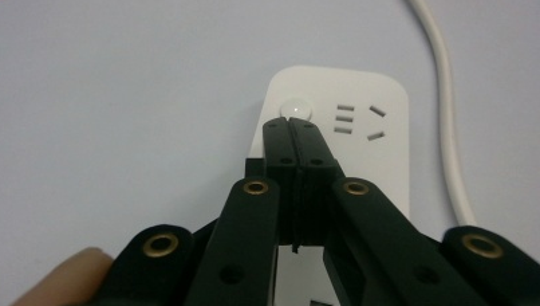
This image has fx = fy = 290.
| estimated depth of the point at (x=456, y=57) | 19.3 cm |
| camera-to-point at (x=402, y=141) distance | 13.1 cm |
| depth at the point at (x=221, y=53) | 21.5 cm |
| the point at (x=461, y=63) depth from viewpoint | 19.0 cm |
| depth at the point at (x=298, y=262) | 9.4 cm |
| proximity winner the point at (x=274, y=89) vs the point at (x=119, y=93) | the point at (x=274, y=89) |
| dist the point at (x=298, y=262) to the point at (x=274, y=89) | 8.9 cm |
